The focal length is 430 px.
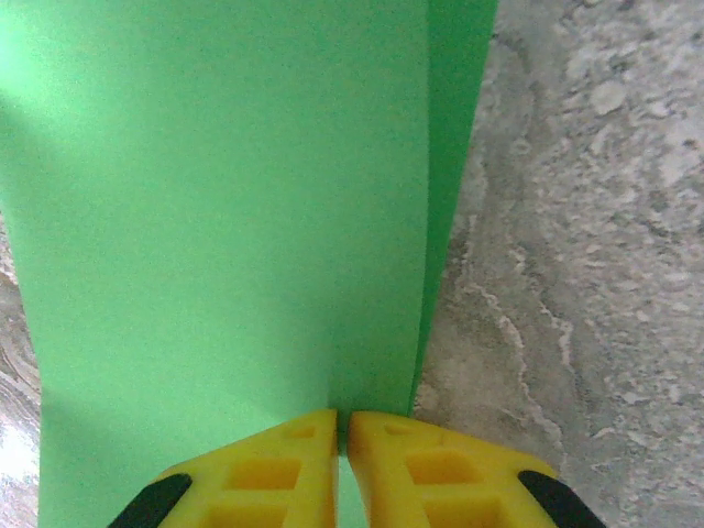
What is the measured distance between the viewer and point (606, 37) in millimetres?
53

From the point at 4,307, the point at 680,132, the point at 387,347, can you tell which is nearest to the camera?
the point at 680,132

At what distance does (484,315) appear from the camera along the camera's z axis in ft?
0.236

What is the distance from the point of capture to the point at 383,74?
61mm

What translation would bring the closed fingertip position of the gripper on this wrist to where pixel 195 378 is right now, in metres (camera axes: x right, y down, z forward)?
(-0.037, -0.009, 0.004)

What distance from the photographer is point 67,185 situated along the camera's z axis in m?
0.088

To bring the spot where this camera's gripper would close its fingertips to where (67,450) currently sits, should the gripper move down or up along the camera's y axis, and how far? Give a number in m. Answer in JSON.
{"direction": "down", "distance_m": 0.020}

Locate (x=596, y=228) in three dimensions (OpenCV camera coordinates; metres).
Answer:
(0.035, -0.005, 0.061)

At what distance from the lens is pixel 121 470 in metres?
0.121

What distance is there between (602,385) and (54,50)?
0.111m

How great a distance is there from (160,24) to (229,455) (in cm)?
7.1

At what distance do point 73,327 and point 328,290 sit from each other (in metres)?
0.071

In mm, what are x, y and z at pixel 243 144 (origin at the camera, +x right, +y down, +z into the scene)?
(-18, -20, 72)

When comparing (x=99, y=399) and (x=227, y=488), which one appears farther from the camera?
(x=99, y=399)

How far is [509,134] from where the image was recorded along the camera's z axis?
0.197 ft

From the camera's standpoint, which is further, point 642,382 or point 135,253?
point 135,253

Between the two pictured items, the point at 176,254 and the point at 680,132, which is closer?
the point at 680,132

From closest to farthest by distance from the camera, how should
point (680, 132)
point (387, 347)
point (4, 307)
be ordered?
point (680, 132)
point (387, 347)
point (4, 307)

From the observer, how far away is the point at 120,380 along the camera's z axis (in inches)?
4.20

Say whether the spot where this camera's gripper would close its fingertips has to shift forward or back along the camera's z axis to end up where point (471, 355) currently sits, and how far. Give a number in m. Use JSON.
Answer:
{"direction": "back", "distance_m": 0.018}

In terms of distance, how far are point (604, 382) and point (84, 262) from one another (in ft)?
0.348

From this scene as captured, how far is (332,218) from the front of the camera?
7.2cm

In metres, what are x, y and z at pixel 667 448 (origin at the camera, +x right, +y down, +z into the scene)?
(0.053, 0.031, 0.071)

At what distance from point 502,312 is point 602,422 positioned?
1.05 inches

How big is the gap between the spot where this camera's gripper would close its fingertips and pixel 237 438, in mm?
30

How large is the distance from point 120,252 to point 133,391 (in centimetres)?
3.8

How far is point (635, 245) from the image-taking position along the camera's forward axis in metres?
0.061
